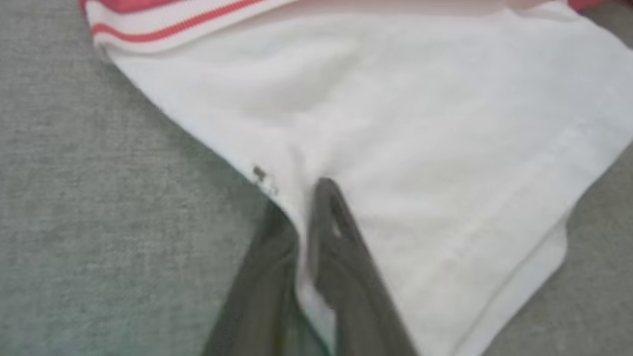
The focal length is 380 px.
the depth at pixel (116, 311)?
about 75 mm
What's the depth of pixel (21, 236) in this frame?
about 76 mm
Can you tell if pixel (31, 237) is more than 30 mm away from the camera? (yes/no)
yes
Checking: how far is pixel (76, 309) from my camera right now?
about 73 mm
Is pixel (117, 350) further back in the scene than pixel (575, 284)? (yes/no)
no
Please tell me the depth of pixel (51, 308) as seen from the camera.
about 72 mm
